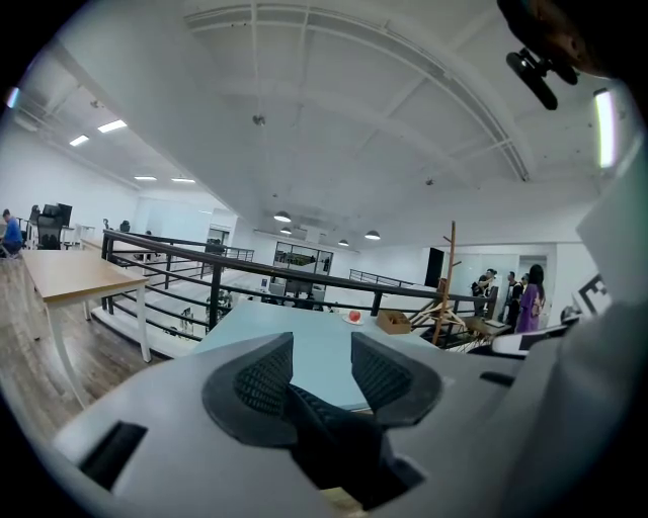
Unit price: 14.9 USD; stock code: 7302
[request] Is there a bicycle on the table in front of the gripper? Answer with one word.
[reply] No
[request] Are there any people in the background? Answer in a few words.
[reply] Yes, there are a few people.
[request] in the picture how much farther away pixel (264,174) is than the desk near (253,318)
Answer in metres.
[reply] 3.4 m
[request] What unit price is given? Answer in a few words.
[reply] 14.9 USD
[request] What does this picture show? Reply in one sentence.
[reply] It is a fisheye view of a bright, white-walled office with dark railings, tables, a few people in the background, and black gripper fingers in the foreground.
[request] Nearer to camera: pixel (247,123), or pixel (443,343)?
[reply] Pixel (443,343)
